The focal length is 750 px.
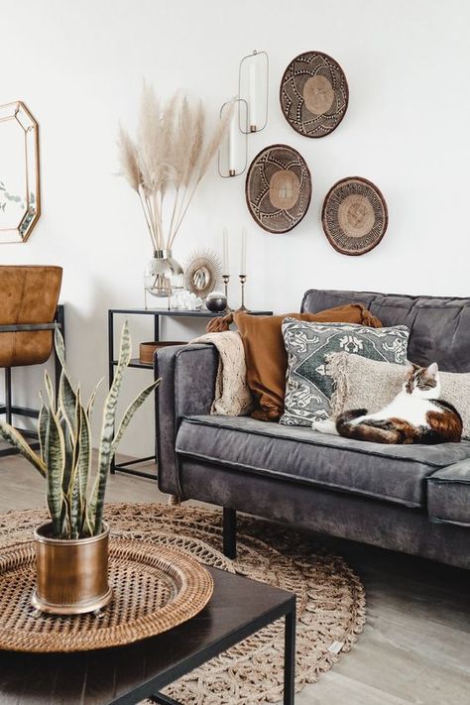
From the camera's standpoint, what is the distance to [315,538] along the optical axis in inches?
106

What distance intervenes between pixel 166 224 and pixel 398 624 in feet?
7.78

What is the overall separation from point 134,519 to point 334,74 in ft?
6.56

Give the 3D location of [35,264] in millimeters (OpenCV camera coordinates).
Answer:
(-1200, -530, 4484)

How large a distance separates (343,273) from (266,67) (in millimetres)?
1007

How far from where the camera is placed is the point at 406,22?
2977 millimetres

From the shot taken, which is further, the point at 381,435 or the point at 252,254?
the point at 252,254

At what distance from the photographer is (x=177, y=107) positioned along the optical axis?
12.0ft

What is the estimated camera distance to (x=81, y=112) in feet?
13.5

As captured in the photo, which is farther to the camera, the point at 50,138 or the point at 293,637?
the point at 50,138

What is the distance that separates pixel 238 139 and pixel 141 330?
114 centimetres

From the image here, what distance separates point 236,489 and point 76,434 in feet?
3.95

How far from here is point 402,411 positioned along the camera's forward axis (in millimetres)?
2264

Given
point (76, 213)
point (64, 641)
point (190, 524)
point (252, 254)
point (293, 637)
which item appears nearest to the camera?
point (64, 641)

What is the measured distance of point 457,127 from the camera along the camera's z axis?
2879 millimetres

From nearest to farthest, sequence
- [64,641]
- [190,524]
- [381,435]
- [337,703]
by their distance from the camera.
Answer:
[64,641] → [337,703] → [381,435] → [190,524]

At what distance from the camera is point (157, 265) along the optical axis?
358 centimetres

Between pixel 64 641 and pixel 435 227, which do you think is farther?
pixel 435 227

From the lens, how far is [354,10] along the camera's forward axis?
3098 mm

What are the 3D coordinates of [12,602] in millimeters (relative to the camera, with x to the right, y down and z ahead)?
(-377, 424, 1267)

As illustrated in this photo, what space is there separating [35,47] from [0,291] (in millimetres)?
1620

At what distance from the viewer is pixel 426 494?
196 cm

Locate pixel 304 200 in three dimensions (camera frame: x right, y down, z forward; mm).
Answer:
(305, -661, 3256)
